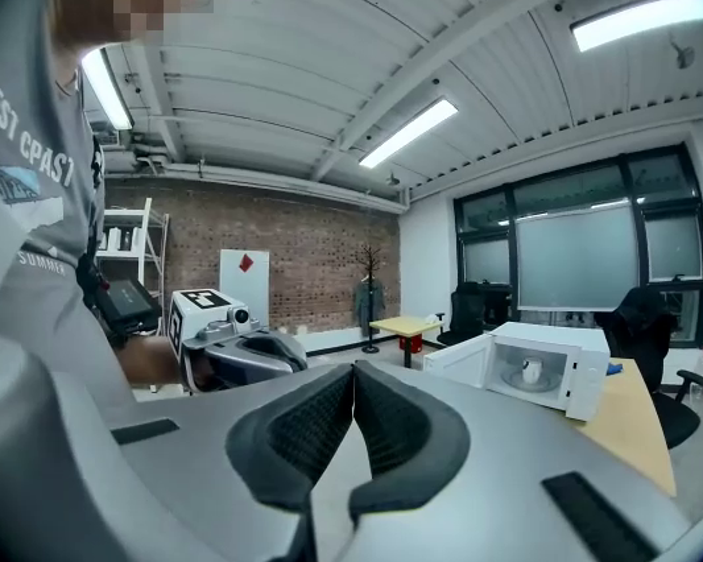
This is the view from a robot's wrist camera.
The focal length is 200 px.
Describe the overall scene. This is an indoor workspace with a brick wall, a white beamed ceiling with bright light fixtures, and large dark-framed windows. Dark office chairs stand near light yellow tables, and a coat rack stands by the brick wall. A person in a grey printed T-shirt is at the left, and a gripper with black fingers fills the foreground.
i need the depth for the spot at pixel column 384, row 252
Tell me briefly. Around 3.85 m.
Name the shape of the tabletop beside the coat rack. Rectangular.
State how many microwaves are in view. One microwave.
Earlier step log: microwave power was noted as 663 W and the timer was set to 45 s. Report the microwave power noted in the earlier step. The microwave power was noted as 663 W.
